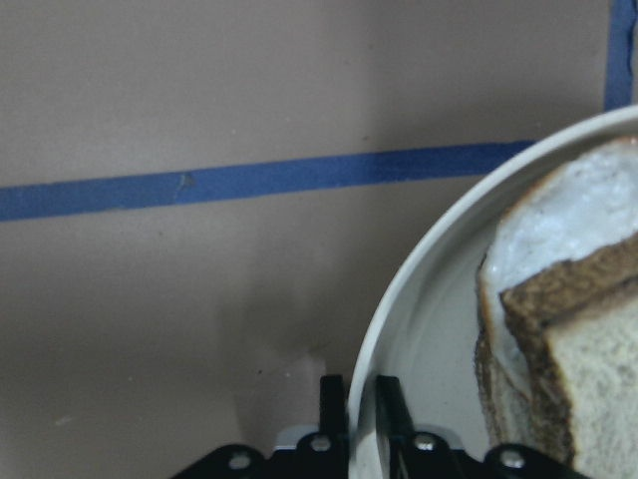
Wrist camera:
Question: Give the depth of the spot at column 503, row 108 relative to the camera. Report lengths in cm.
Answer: I'd estimate 14.8 cm.

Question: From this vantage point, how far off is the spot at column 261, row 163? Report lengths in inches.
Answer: About 5.6 in from the camera.

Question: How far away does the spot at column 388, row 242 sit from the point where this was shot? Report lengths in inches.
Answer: Somewhere near 6.1 in.

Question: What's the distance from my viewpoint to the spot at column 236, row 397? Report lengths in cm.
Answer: It's about 16.3 cm away.

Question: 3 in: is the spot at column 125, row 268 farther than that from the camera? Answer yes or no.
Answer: Yes.

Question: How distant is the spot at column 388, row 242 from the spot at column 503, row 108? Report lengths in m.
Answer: Straight line: 0.057 m.

